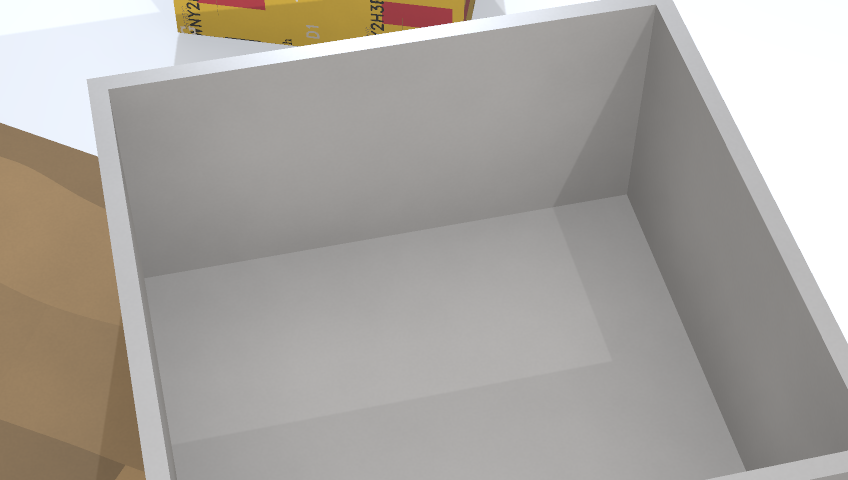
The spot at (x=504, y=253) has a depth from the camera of 44 centimeters.
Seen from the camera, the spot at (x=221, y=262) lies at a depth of 44 centimeters.
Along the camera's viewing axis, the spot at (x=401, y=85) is 40 centimeters out.
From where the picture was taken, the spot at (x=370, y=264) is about 44 centimeters away.
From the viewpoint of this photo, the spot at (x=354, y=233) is 44 centimeters away.
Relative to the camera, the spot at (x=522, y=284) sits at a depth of 43 centimeters.
